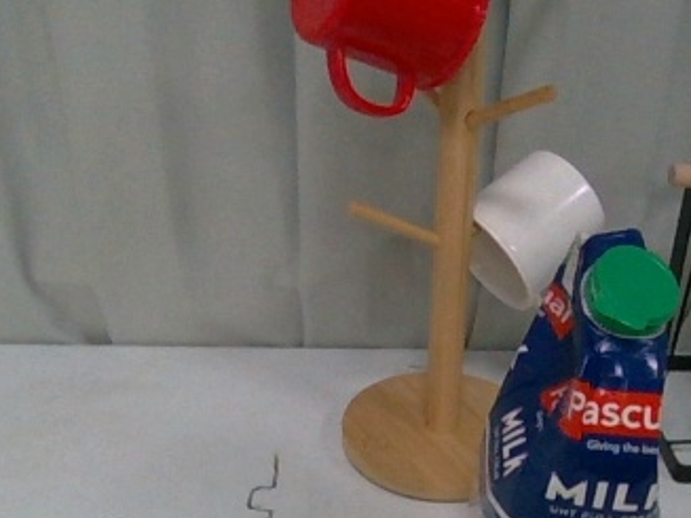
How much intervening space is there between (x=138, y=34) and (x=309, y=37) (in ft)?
0.515

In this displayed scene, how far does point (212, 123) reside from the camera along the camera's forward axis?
21.25 inches

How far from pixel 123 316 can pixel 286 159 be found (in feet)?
0.583

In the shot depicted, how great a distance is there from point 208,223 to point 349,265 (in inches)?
3.91

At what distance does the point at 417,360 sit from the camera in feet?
2.047

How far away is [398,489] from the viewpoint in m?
0.480

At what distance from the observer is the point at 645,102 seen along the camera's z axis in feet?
1.717

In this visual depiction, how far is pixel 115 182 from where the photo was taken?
22.02 inches

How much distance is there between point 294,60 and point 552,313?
0.264m

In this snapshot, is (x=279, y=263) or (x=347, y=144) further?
(x=279, y=263)

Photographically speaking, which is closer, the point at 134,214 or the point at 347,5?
the point at 347,5

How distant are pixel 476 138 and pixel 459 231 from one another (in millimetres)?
51

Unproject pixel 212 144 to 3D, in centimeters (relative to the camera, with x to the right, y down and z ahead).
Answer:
(-8.3, -7.1, 54.7)

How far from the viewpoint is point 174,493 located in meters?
0.490

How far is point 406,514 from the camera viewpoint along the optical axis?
469 millimetres

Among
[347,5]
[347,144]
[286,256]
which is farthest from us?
[286,256]

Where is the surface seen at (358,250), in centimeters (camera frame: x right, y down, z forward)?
(0.9, -0.5, 57.7)

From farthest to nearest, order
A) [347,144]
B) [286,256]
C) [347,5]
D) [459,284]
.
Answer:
1. [286,256]
2. [347,144]
3. [459,284]
4. [347,5]

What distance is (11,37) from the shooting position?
0.521 m

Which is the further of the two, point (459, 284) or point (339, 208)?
point (339, 208)

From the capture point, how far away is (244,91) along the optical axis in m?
0.531

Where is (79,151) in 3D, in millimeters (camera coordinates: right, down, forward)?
(-166, -66, 546)

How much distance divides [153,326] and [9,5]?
9.23 inches
